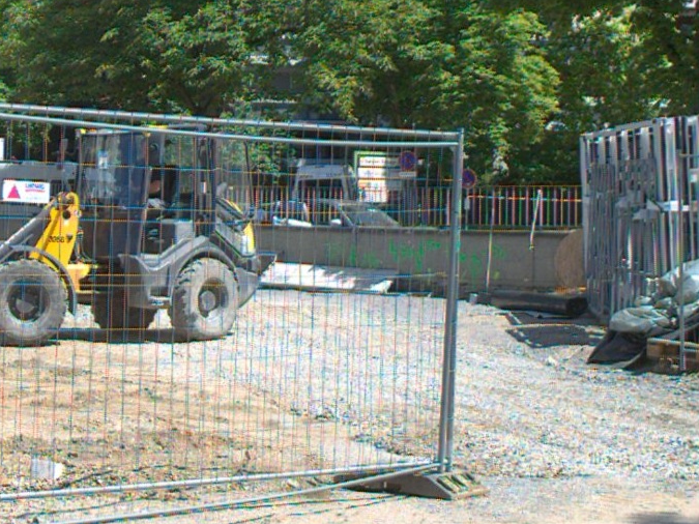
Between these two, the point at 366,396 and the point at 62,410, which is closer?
the point at 62,410

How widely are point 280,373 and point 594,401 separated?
10.7ft

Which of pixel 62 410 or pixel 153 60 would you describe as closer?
pixel 62 410

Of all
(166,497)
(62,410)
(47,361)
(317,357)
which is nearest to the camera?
(166,497)

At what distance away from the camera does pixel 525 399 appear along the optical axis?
48.6 ft

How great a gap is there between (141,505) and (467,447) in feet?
11.9

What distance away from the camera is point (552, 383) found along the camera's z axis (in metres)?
16.0

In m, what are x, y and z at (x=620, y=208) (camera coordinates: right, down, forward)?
(3.29, -0.63, 21.16)

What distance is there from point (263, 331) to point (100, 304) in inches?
85.8

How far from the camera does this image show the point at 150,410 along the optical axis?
43.5ft

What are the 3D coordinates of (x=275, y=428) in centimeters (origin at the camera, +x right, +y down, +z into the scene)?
(-57, 121, 1288)

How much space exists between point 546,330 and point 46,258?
6404mm

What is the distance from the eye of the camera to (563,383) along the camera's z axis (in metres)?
16.0

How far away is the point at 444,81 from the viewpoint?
177ft

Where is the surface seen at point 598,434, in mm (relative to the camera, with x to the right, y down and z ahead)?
(1823, 1216, 12849)

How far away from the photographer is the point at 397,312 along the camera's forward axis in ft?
83.2

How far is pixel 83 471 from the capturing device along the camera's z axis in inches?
392

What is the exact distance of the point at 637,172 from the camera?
65.8ft

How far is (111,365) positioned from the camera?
1685cm

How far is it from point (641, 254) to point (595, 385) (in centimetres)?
415

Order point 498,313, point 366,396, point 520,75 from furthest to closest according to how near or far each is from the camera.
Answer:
point 520,75
point 498,313
point 366,396

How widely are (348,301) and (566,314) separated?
4551 mm

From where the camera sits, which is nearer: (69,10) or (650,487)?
(650,487)
